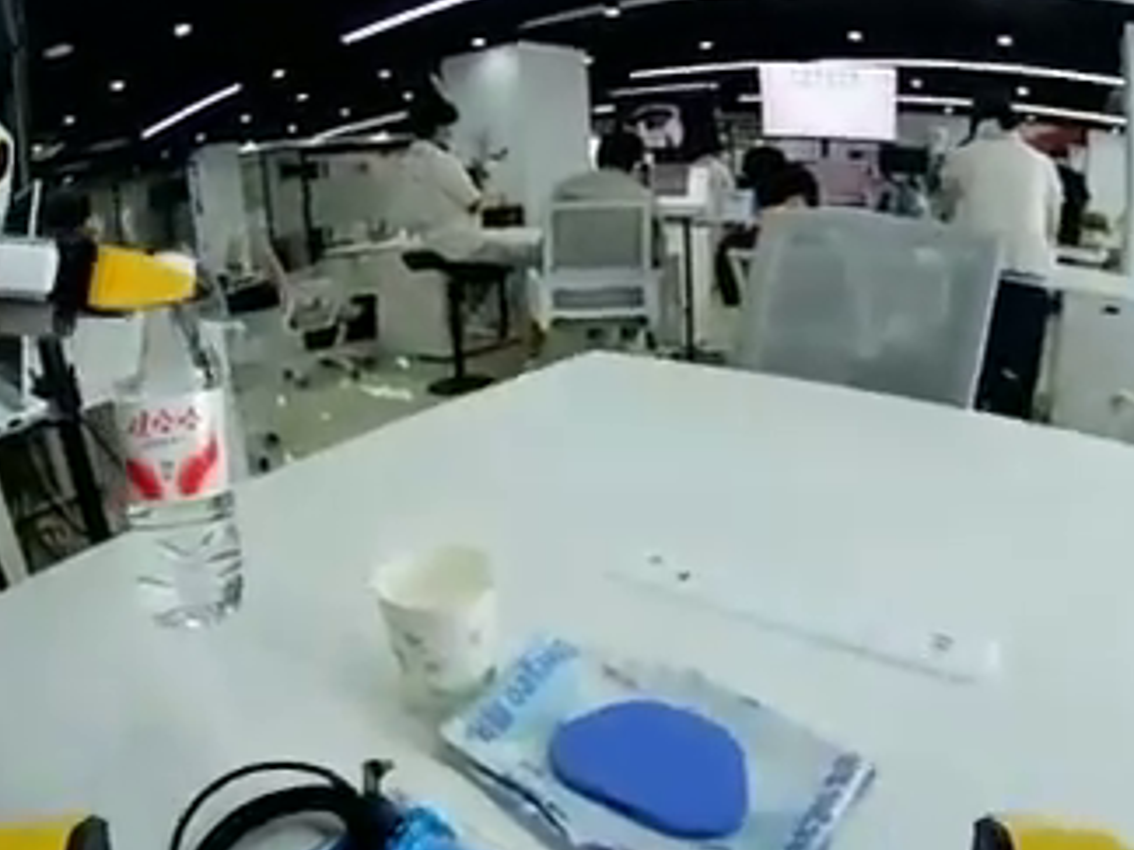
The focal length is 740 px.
Measure the width of the white paper cup from the image. 6 centimetres
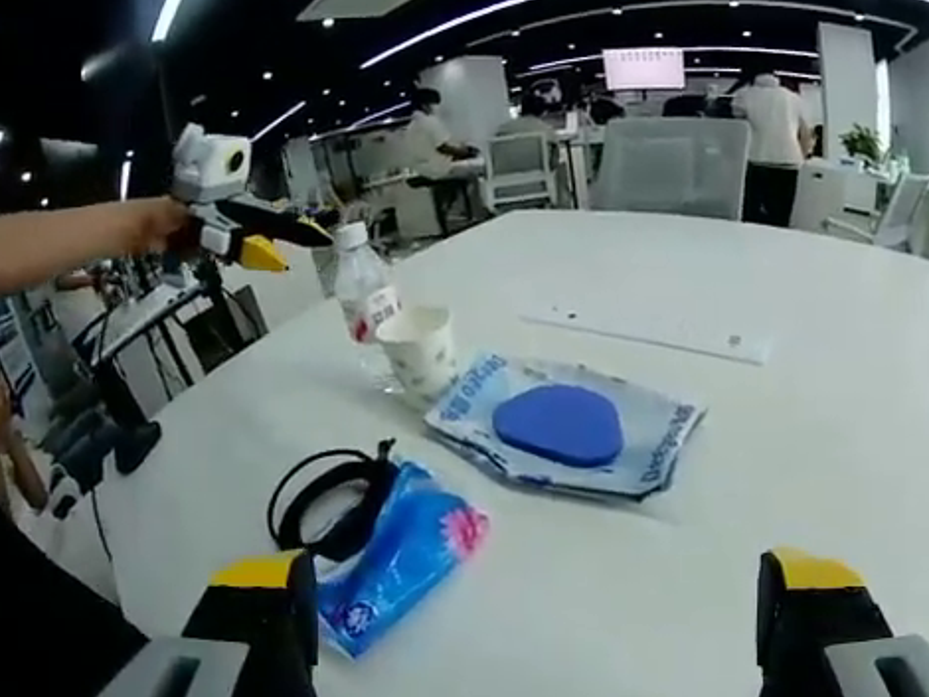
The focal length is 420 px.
Measure the width of the paper cup from the image. 6 centimetres
